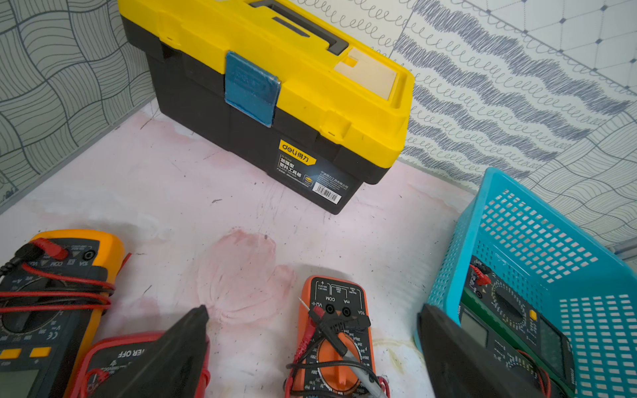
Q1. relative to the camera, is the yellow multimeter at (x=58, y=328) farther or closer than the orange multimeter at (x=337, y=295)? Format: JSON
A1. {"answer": "closer"}

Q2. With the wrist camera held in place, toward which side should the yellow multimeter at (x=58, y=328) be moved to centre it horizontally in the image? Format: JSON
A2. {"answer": "right"}

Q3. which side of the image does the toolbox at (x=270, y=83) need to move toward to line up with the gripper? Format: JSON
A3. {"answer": "right"}

